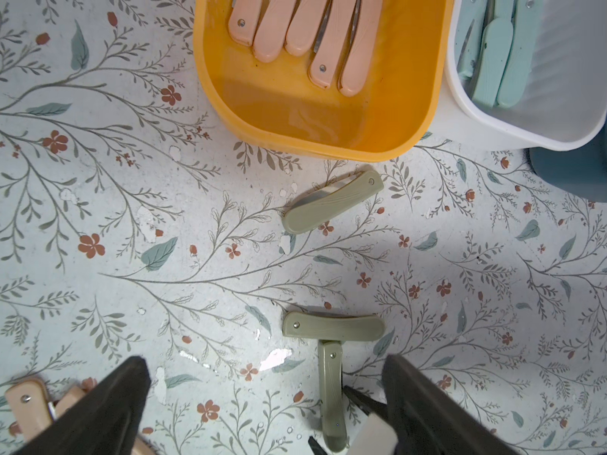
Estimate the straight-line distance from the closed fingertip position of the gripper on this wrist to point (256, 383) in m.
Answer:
0.16

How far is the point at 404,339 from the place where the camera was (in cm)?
26.8

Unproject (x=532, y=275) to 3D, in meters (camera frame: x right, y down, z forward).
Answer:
(0.244, 0.049, 0.310)

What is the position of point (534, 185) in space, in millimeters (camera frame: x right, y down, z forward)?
(240, -42, 302)

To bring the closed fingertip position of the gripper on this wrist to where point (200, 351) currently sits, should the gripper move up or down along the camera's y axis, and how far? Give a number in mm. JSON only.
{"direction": "down", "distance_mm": 50}

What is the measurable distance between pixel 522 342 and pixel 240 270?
1.044 feet

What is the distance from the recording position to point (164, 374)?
0.20 metres

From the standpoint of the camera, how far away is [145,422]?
0.20 m

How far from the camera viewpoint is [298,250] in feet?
0.76

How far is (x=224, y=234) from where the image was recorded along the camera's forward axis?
0.21 m

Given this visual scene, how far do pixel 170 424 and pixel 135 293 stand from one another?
0.11 meters

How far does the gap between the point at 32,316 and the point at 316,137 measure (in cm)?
26.4

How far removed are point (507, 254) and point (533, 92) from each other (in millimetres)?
155

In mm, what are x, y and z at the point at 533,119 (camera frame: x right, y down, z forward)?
(223, -99, 281)

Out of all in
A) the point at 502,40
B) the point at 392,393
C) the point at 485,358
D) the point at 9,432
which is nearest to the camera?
the point at 392,393

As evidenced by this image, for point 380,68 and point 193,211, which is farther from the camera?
point 380,68

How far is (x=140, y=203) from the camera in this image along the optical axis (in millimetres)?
190

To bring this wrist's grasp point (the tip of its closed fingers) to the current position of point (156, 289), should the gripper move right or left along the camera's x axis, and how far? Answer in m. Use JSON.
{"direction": "left", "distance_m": 0.110}

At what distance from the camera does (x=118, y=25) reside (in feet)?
0.58

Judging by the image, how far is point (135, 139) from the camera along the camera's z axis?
0.611 feet

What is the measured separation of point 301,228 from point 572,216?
31.1 centimetres

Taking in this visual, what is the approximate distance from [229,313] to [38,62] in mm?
231

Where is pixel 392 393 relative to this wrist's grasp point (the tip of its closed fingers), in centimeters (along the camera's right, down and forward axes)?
(4.3, 0.5, 0.1)

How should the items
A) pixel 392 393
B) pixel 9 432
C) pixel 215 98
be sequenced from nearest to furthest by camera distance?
pixel 392 393
pixel 215 98
pixel 9 432

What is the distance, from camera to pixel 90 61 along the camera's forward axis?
17.4 centimetres

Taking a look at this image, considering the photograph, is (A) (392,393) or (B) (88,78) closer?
(A) (392,393)
